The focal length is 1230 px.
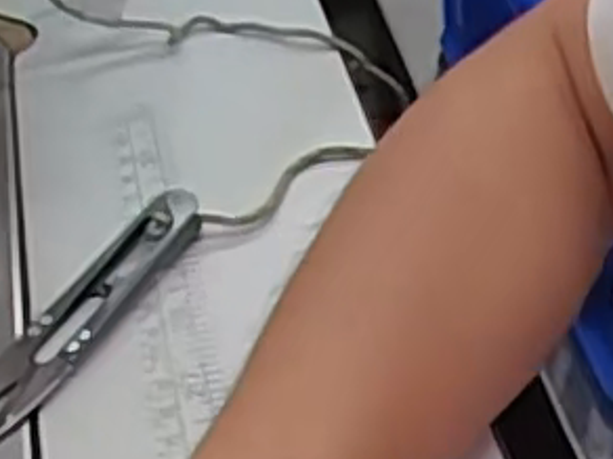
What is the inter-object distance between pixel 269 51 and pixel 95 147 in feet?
0.258

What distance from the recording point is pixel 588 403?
62.2 centimetres

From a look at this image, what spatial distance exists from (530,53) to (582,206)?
4.8 centimetres

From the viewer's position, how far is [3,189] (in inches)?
16.32

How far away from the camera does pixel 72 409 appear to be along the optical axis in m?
0.338

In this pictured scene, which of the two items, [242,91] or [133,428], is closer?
[133,428]

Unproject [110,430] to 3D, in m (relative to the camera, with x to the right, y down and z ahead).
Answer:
(-0.054, 0.055, 0.335)

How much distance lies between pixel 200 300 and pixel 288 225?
0.041 metres

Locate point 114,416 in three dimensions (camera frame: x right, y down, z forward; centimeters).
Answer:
(-5.3, 5.2, 33.8)

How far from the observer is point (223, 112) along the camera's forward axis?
44.4 centimetres

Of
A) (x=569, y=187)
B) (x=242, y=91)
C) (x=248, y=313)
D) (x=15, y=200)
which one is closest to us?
(x=569, y=187)

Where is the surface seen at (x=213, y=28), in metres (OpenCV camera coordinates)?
(-0.035, -0.076, 0.467)

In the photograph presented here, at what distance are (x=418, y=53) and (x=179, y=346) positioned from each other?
29.05 inches

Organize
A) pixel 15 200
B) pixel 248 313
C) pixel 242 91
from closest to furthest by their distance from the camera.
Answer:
pixel 248 313
pixel 15 200
pixel 242 91

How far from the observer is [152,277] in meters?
0.372

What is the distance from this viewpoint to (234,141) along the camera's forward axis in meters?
0.437

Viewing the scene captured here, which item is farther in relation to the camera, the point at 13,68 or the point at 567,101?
the point at 13,68

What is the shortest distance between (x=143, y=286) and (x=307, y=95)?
112 mm

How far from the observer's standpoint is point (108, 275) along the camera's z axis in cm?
37.1

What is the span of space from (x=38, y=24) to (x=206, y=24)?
0.066 meters

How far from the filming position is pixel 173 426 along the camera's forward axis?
13.26 inches

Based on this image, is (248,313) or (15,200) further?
(15,200)

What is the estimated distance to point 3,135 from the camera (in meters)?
0.432
